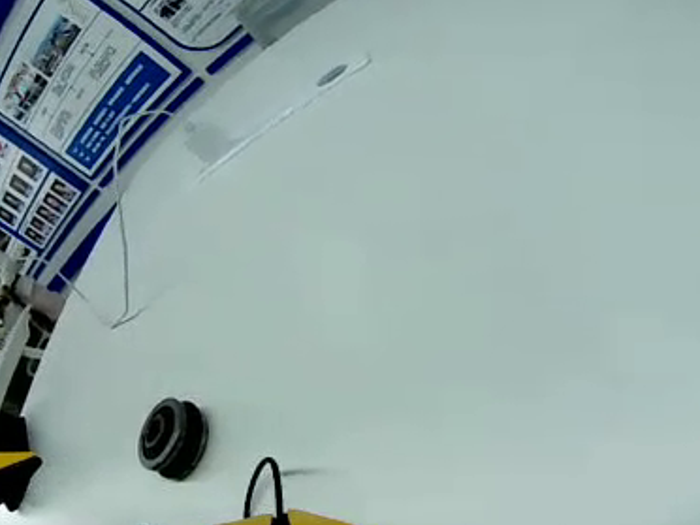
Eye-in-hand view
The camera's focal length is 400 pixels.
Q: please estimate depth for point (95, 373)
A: 33.8cm.
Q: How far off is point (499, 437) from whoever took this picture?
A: 10.5cm.
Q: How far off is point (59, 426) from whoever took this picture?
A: 32.9cm.
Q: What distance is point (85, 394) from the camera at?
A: 32.2cm.
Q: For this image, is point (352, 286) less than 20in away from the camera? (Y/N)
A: Y.
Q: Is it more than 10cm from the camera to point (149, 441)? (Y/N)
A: Y.
